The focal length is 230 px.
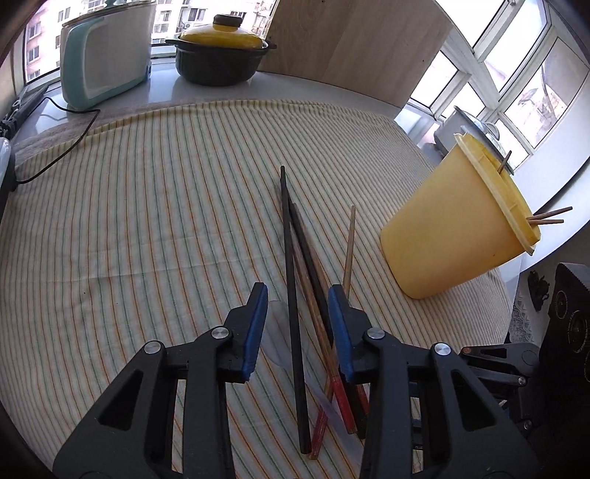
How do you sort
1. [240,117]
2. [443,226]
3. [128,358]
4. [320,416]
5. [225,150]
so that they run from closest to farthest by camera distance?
[128,358] → [320,416] → [443,226] → [225,150] → [240,117]

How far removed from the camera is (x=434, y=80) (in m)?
0.726

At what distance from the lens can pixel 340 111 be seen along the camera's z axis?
1.263ft

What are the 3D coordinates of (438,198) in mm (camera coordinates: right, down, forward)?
(115, -28, 157)

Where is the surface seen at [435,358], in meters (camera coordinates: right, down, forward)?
(0.049, 0.044, 0.060)

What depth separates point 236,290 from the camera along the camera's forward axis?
0.508 ft

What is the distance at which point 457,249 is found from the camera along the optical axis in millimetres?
143

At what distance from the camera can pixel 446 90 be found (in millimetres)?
788

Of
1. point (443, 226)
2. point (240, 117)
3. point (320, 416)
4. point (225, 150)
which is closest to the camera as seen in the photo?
point (320, 416)

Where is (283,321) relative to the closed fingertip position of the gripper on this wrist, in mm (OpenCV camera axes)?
(-8, 29, 24)

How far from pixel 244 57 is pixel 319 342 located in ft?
1.253

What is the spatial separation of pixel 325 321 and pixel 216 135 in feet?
0.727

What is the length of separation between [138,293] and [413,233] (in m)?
0.225

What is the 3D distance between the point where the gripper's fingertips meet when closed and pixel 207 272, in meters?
0.067

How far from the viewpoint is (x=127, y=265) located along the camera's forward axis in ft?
0.427

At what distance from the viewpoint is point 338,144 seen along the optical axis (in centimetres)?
31.2

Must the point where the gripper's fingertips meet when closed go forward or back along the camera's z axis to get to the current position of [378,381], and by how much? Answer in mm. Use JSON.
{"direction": "back", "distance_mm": 73}

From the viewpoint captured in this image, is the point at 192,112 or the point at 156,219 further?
the point at 192,112

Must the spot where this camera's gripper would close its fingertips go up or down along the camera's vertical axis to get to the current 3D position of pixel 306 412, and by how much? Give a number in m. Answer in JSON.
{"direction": "down", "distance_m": 0.083}

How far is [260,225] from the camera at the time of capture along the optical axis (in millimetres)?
192

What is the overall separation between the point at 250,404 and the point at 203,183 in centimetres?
18.2

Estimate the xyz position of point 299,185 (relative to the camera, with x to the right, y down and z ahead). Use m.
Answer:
(0.004, -0.050, 0.235)

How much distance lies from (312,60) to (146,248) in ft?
1.695

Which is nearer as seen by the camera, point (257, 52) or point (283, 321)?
point (283, 321)

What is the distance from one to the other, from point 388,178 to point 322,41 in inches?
14.37

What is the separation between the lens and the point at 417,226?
179 mm
